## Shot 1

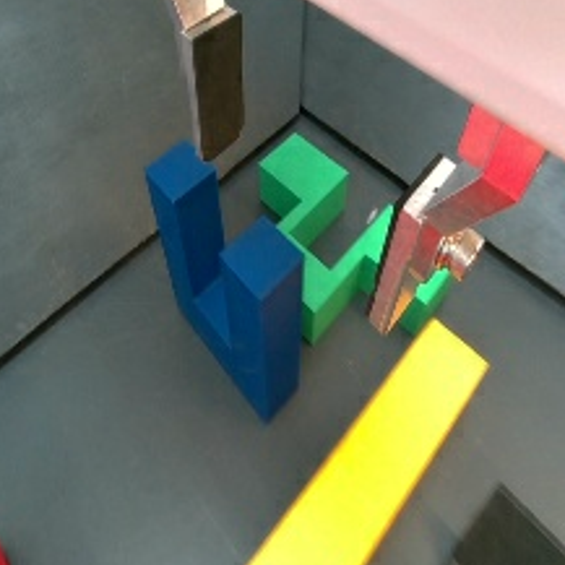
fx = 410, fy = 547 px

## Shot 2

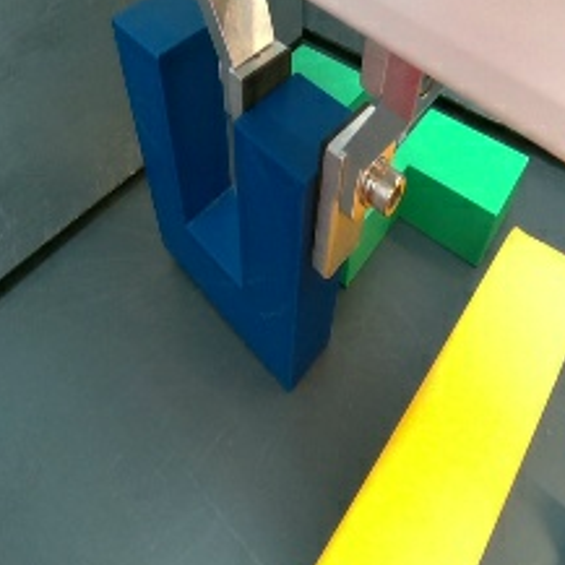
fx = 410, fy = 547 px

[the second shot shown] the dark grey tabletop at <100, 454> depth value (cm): 18.0
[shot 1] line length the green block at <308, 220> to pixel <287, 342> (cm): 11.2
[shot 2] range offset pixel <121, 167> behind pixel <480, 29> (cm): 20.0
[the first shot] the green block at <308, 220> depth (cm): 31.9
